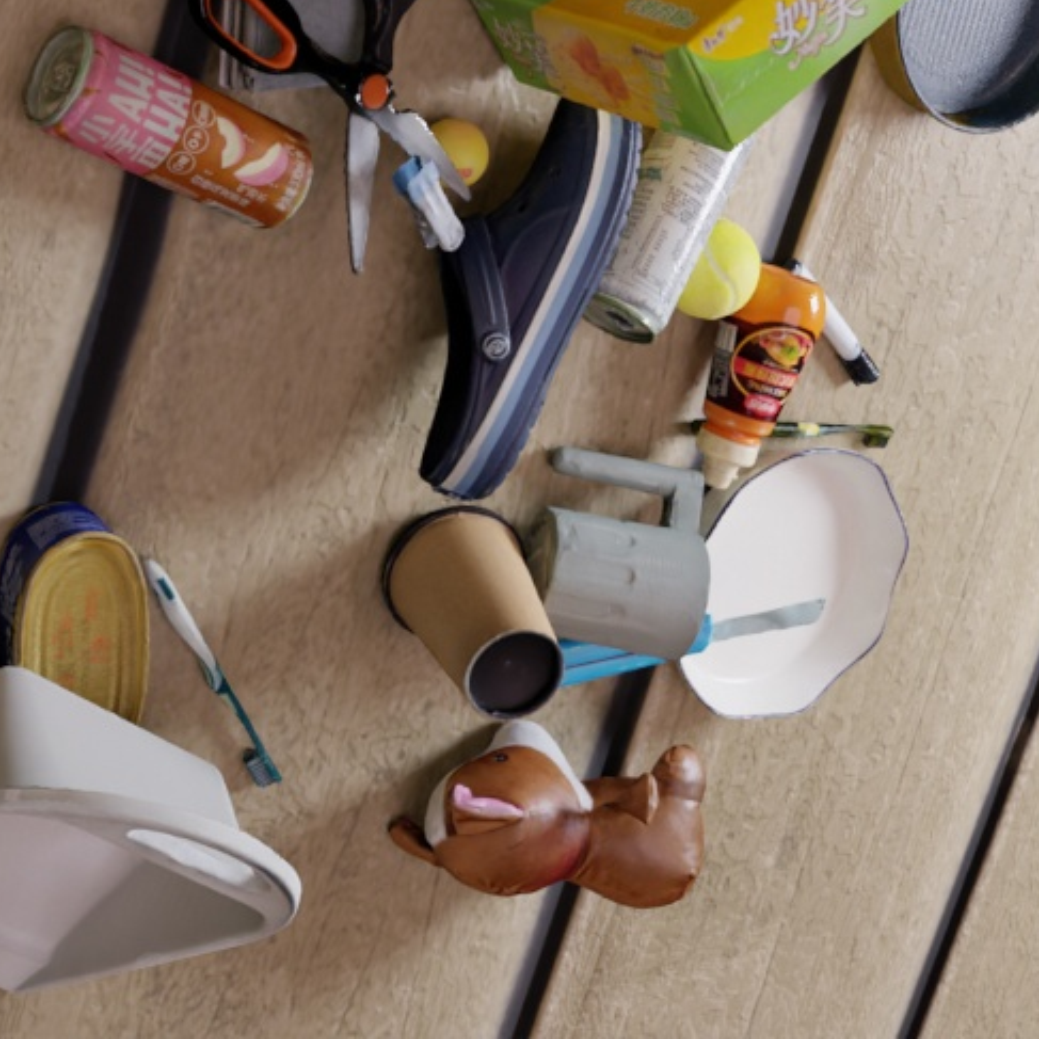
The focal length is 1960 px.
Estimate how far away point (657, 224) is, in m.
1.152
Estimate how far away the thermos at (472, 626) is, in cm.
117.2
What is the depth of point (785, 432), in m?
1.349
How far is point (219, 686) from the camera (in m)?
1.144
